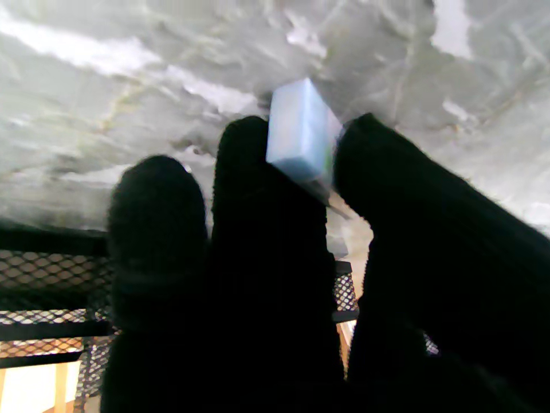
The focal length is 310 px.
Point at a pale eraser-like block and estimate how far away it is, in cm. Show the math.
Pixel: (304, 129)
Edge pixels: (294, 182), (312, 83)
Size in the image = √((312 − 294)² + (182 − 83)²) = 101 px
Physical size ≈ 2.8 cm
Depth = focal length × physical size / size in the image = 310 × 2.8 / 101 = 8.6 cm
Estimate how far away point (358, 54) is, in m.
0.071
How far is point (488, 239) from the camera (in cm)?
6.8
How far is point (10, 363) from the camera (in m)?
0.173
